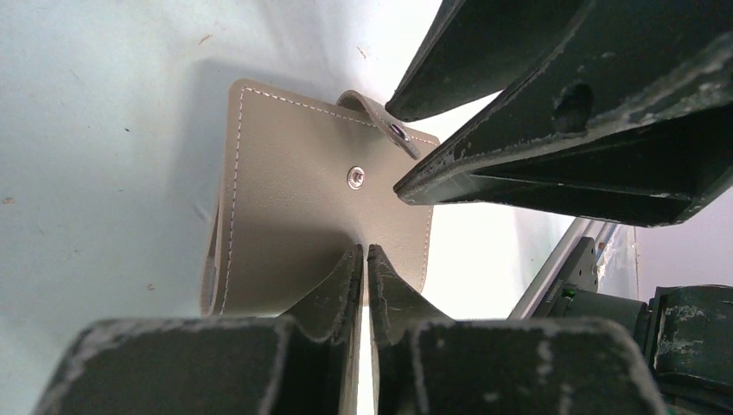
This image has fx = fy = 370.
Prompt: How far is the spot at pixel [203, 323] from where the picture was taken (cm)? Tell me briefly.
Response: Looking through the camera, the spot at pixel [203, 323] is about 3.3 cm away.

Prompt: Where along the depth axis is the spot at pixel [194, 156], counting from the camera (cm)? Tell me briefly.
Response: Measured from the camera, the spot at pixel [194, 156] is 12.0 cm away.

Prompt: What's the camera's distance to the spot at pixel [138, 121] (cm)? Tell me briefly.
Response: The spot at pixel [138, 121] appears at a camera distance of 10.9 cm.

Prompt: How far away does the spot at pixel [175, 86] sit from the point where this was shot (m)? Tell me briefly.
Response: The camera is separated from the spot at pixel [175, 86] by 0.115 m.

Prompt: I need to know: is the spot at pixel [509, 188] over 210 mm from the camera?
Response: no

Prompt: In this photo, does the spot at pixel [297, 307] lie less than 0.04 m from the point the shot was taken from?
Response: no

